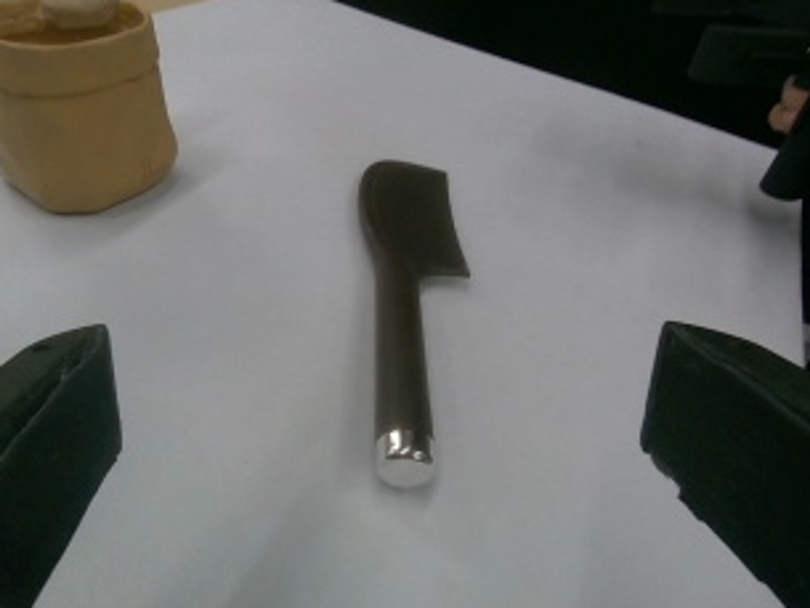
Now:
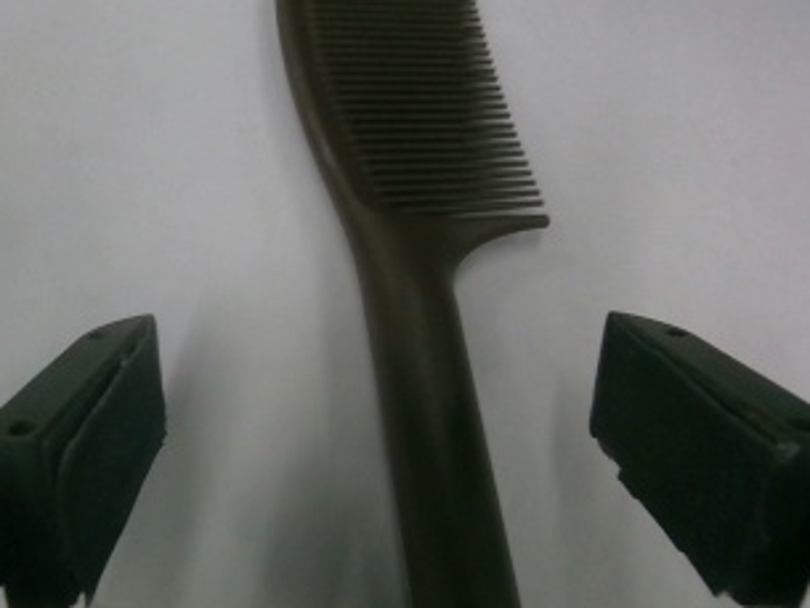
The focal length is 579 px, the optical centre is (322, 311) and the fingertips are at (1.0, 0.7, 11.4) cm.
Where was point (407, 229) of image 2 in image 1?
[399, 256]
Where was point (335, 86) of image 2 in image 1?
[377, 200]
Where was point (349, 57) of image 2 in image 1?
[385, 191]
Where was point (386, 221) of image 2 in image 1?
[389, 251]
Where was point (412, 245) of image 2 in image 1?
[401, 261]
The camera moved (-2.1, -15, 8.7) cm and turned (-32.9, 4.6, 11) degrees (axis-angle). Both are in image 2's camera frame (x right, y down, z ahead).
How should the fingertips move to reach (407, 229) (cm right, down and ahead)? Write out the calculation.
Match in image 1: (399, 256)
Lens distortion: small
With the camera's turn undone = (399, 256) rotated by (32.9, -4.6, -11) degrees = (312, -157)
Disparity in y = -157 - 229 = -386 px
Pixels from centre = -157 - 311 = -468 px
Depth = (focal length * move down - pixels from centre * move ahead) / disparity = (579 * (-15) - (-468) * 8.7) / (-386) = (-8685 - (-4071.6)) / (-386) = -4613.4 / (-386) = 12.0 cm
Right of the camera = (x - centre x) * depth / focal length = (407 - 322) * 12.0 / 579 = 1.8 cm
Down from the camera = (y - centre y) * depth / focal length = (229 - 311) * 12.0 / 579 = -1.7 cm
From the fingertips = (right, down, depth) - fingertips = (1.8, -1.7, 12.0) - (1.0, 0.7, 11.4) = (0.8, -2.4, 0.6) cm
Would the fingertips close on that exact spot? no
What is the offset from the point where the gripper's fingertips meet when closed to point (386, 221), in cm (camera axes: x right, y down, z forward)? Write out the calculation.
Match in image 1: (389, 251)
Lens distortion: small
With the camera's turn undone = (389, 251) rotated by (32.9, -4.6, -11) degrees = (298, -163)
Disparity in y = -163 - 221 = -384 px
Pixels from centre = -163 - 311 = -474 px
Depth = (focal length * move down - pixels from centre * move ahead) / disparity = (579 * (-15) - (-474) * 8.7) / (-384) = (-8685 - (-4123.8)) / (-384) = -4561.2 / (-384) = 11.9 cm
Right of the camera = (x - centre x) * depth / focal length = (386 - 322) * 11.9 / 579 = 1.3 cm
Down from the camera = (y - centre y) * depth / focal length = (221 - 311) * 11.9 / 579 = -1.8 cm
From the fingertips = (right, down, depth) - fingertips = (1.3, -1.8, 11.9) - (1.0, 0.7, 11.4) = (0.3, -2.5, 0.5) cm
Would the fingertips close on that exact spot? no
